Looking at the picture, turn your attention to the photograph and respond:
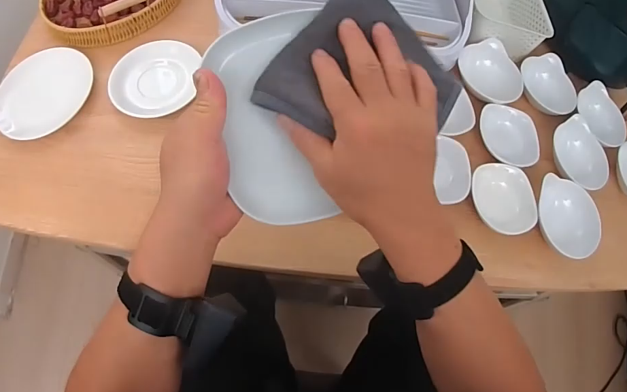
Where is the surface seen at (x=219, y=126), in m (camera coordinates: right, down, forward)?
(-0.069, -0.051, 0.298)

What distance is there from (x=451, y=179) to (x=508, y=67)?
0.730 feet

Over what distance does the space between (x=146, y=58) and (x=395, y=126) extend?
40.2 cm

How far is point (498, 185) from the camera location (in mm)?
507

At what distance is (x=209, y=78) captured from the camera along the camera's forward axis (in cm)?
29.2

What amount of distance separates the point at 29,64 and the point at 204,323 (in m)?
0.521

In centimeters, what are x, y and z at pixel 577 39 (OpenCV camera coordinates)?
(47.8, -26.6, 59.2)

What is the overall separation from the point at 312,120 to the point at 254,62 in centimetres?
6.9

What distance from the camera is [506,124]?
55.0cm

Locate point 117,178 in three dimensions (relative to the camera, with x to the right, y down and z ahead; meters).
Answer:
(-0.248, -0.023, 0.489)

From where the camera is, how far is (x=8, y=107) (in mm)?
492

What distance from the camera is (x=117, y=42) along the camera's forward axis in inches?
23.05

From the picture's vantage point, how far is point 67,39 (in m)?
0.556

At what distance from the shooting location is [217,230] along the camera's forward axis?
0.322 m

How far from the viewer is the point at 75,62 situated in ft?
1.755

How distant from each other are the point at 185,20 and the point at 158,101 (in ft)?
0.803

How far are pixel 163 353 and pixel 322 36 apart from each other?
29.5 centimetres

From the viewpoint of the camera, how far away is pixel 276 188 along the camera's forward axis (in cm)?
34.5
